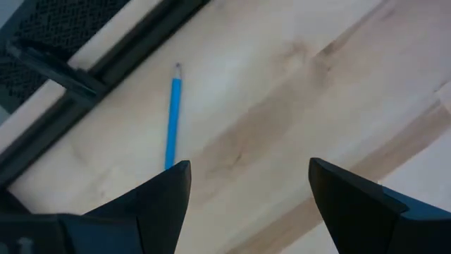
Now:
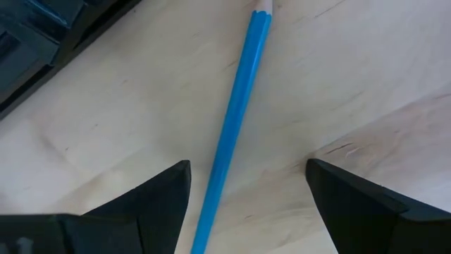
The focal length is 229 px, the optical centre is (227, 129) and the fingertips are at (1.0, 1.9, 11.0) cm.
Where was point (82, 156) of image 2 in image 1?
[97, 160]
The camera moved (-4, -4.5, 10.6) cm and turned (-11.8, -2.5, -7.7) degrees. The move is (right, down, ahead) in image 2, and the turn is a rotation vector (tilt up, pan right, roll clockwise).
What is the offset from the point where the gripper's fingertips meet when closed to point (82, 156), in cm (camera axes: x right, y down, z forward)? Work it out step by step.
In image 1: (97, 160)
Lens distortion: small
With the camera's turn undone = (97, 160) rotated by (11.8, 2.5, 7.7) degrees = (110, 96)
Parallax in y = 96 - 156 = -60 px
Pixels from centre = 96 - 129 = -33 px
Depth = (focal length * move down - pixels from centre * move ahead) / parallax = (229 * (-4.5) - (-33) * 10.6) / (-60) = (-1030.5 - (-349.8)) / (-60) = -680.7 / (-60) = 11.3 cm
Right of the camera ~ -7.3 cm
Down from the camera ~ 1.4 cm
Offset = (right, down, depth) - fingertips = (-7.3, 1.4, 11.3) - (1.0, 1.9, 11.0) = (-8.3, -0.5, 0.3) cm
Between the fingers? no
